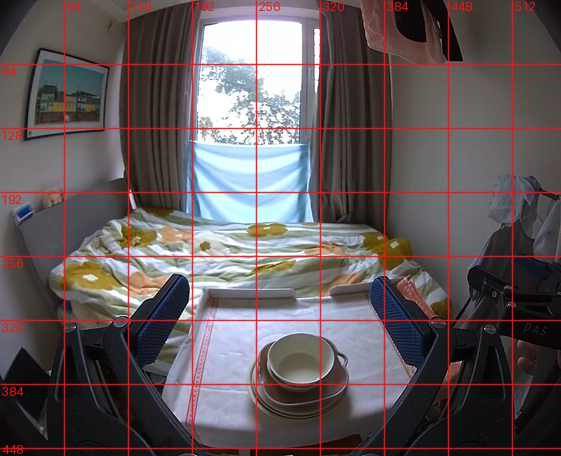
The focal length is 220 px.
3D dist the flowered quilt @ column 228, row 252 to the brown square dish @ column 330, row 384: 0.98 m
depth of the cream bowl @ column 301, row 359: 0.35 m
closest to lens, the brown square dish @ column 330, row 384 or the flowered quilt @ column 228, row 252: the brown square dish
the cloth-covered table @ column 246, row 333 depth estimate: 0.47 m
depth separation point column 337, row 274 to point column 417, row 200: 0.22 m
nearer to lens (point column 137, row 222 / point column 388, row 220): point column 137, row 222
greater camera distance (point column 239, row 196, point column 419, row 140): point column 239, row 196
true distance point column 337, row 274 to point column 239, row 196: 1.06 m
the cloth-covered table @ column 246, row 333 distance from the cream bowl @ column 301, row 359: 0.18 m
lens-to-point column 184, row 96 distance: 1.29 m
